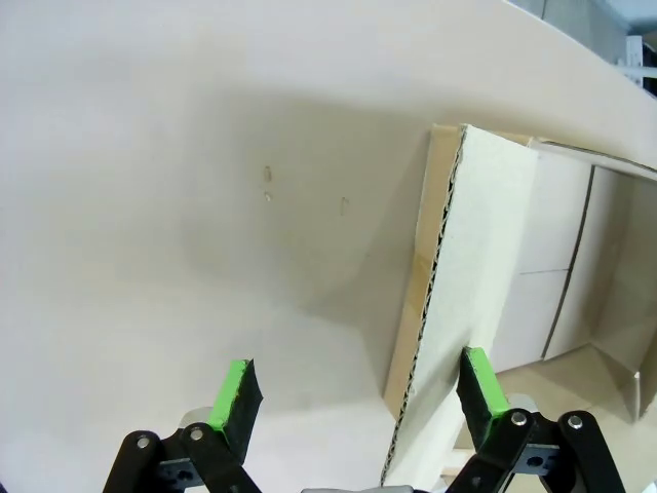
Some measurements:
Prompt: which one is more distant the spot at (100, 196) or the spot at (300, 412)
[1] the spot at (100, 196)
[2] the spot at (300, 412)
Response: 2

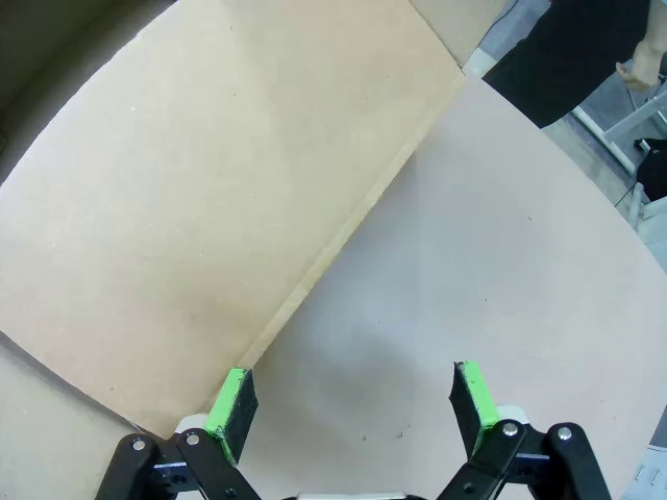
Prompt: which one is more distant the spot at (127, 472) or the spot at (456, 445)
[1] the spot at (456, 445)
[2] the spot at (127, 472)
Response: 1

